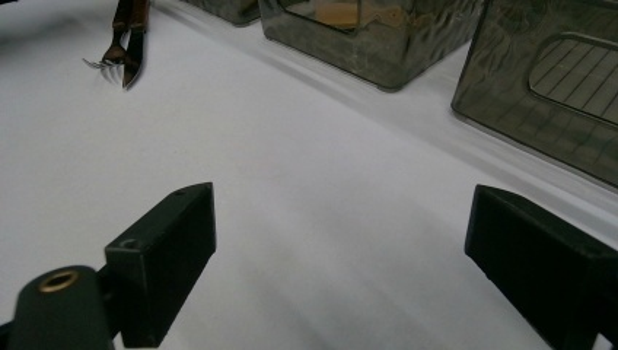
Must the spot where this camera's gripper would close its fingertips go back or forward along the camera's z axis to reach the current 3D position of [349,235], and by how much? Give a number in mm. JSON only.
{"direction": "forward", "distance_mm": 37}

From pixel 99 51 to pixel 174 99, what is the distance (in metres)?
0.134

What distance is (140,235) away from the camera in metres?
0.064

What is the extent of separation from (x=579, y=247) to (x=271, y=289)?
106 mm

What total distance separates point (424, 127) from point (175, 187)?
151 millimetres

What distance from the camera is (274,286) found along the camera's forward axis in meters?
0.135

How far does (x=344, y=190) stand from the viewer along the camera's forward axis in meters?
0.167

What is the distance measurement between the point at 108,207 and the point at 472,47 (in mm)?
217

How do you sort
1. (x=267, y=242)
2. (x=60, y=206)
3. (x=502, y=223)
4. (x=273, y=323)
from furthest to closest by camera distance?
(x=60, y=206) > (x=267, y=242) > (x=273, y=323) > (x=502, y=223)

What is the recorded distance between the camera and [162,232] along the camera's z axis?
65mm

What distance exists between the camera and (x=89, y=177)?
0.189 metres

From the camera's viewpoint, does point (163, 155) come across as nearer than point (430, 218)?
No

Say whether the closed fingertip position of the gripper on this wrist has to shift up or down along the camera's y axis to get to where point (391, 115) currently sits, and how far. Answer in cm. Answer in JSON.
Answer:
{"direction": "up", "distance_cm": 4.5}

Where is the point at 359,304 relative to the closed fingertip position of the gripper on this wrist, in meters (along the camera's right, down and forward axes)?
(0.012, 0.046, 0.015)

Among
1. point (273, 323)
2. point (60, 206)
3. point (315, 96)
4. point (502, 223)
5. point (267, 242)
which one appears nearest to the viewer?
point (502, 223)

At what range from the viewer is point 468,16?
24.1 centimetres

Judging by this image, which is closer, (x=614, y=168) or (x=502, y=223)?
(x=502, y=223)

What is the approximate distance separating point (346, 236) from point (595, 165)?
0.131 meters

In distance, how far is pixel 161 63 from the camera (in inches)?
10.88

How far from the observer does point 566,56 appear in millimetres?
219

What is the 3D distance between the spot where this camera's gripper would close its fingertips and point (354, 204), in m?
0.051

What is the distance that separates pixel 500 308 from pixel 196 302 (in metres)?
0.122

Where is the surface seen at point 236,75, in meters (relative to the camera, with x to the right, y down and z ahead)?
(-0.058, -0.080, 0.254)

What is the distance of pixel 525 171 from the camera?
0.548ft

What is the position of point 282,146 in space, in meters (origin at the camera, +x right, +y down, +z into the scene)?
(-0.016, -0.017, 0.193)

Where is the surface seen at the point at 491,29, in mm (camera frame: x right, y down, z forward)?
(93, -73, 159)
